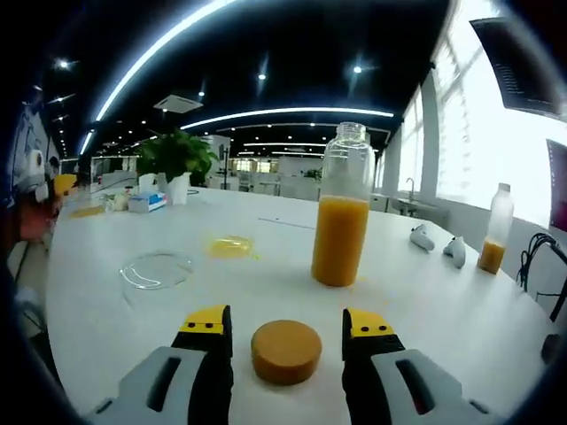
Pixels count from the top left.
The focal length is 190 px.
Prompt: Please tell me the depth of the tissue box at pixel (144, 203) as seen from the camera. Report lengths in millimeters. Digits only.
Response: 467

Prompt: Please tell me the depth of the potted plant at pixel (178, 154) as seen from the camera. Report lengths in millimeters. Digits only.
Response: 578

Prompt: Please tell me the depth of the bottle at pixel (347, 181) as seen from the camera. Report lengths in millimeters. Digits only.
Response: 206

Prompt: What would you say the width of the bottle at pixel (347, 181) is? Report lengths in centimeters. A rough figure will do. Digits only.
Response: 6

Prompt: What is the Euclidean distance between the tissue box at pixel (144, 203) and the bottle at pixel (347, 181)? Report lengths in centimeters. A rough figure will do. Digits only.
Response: 60

